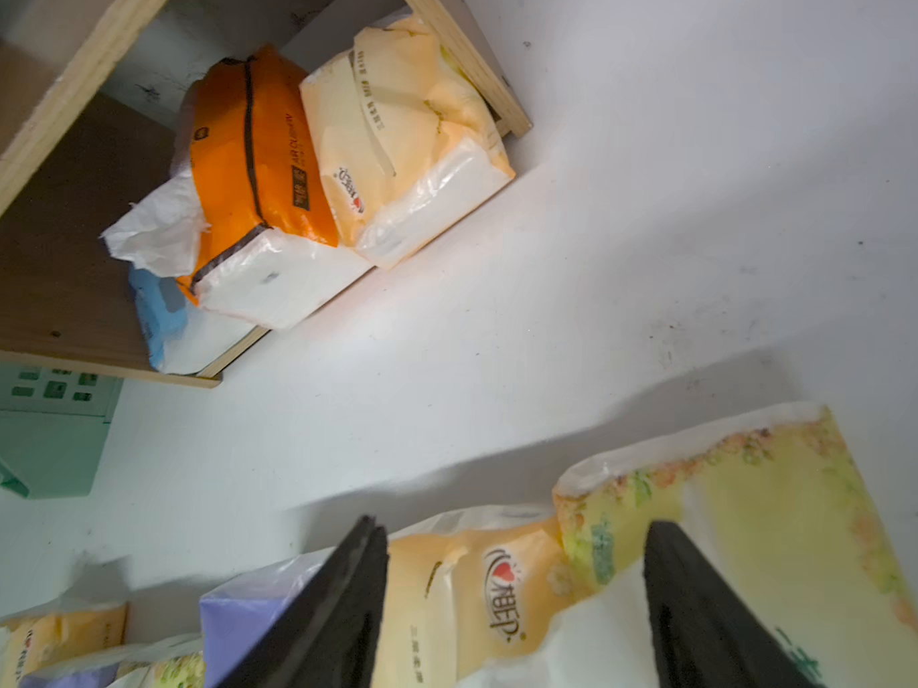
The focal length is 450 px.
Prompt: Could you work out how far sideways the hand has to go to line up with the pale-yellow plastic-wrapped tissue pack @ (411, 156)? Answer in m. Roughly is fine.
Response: The side-to-side move that centers the gripper on the pale-yellow plastic-wrapped tissue pack @ (411, 156) is 0.05 metres left.

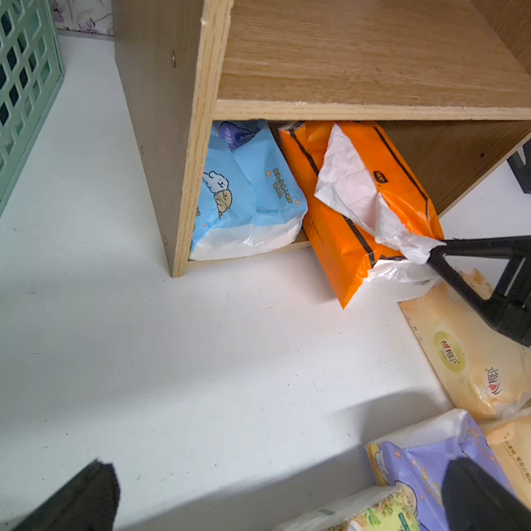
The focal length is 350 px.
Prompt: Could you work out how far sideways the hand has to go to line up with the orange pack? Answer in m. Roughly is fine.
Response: The side-to-side move that centers the gripper on the orange pack is 0.05 metres right.

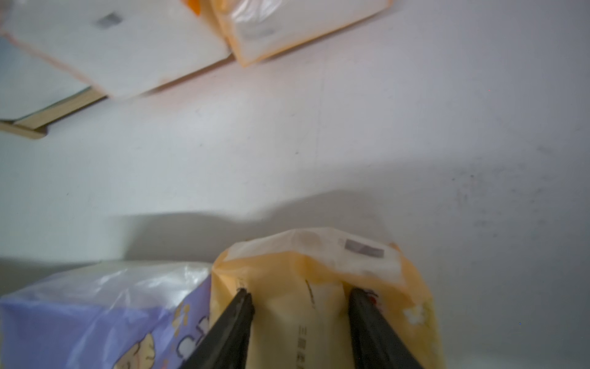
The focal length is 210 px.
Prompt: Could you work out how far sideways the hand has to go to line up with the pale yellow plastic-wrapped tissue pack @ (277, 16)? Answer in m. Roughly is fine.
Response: The side-to-side move that centers the gripper on the pale yellow plastic-wrapped tissue pack @ (277, 16) is 0.01 metres left.

